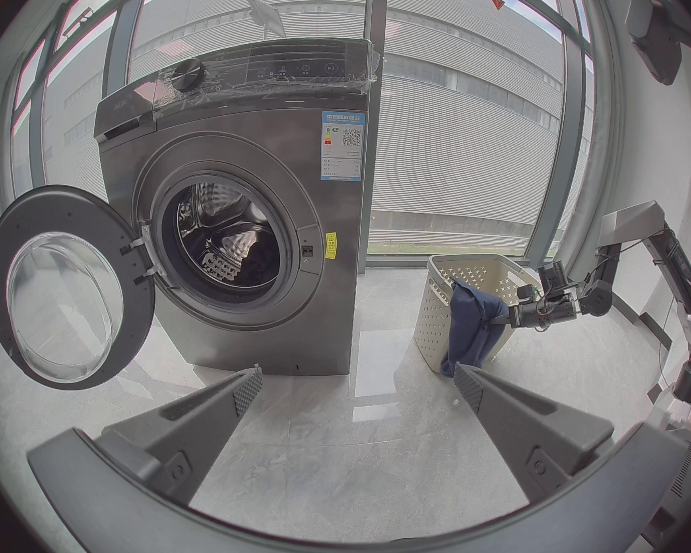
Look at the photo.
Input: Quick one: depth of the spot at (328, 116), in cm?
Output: 26.0cm.
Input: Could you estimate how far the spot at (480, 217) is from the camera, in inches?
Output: 47.4in.
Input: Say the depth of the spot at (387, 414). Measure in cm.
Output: 54.9cm.
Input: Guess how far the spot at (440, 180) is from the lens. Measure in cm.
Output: 106.0cm.
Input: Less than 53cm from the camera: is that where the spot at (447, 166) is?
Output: No.
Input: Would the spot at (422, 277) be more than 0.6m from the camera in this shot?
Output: Yes.
